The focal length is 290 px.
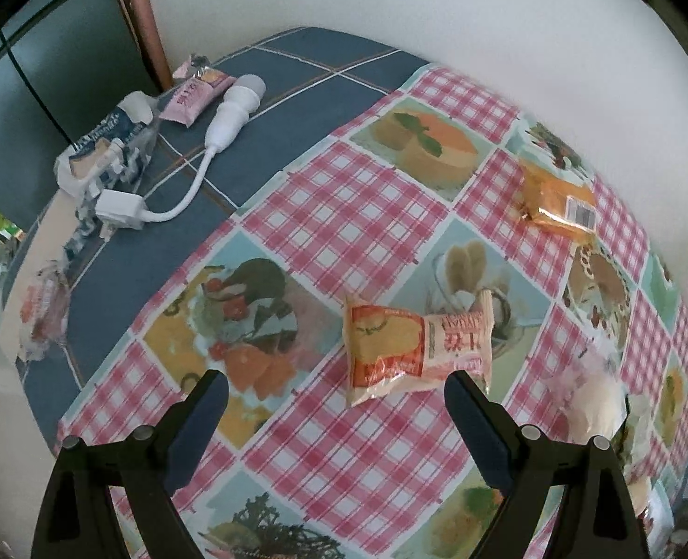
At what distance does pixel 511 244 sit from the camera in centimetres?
21.8

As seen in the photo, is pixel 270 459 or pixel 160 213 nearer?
pixel 270 459

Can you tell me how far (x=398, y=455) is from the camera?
15.8 cm

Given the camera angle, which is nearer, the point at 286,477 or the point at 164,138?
the point at 286,477

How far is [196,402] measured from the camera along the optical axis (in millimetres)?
78

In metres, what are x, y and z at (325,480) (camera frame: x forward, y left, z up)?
(0.151, 0.011, -0.128)

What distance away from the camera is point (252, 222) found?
21.6 centimetres

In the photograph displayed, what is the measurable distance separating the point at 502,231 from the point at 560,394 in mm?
150

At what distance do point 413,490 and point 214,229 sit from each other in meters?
0.24

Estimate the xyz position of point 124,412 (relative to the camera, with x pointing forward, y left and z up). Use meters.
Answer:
(0.154, 0.170, -0.100)

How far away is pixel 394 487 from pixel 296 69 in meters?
0.46

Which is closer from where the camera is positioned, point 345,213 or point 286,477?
point 286,477

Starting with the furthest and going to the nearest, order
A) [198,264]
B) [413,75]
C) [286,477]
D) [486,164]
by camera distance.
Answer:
[413,75]
[486,164]
[198,264]
[286,477]

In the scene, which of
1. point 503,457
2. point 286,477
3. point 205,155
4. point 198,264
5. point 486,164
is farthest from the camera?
point 486,164

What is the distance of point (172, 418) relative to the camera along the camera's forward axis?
0.07 meters

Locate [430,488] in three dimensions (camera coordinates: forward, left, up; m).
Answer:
(0.149, -0.060, -0.140)

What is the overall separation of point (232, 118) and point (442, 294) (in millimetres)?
250

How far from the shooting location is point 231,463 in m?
0.15

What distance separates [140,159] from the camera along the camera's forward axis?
0.22 m

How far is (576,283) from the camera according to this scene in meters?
0.21

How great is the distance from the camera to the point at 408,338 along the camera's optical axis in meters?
0.15

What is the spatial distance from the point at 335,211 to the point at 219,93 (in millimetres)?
232

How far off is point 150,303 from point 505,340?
27.7cm
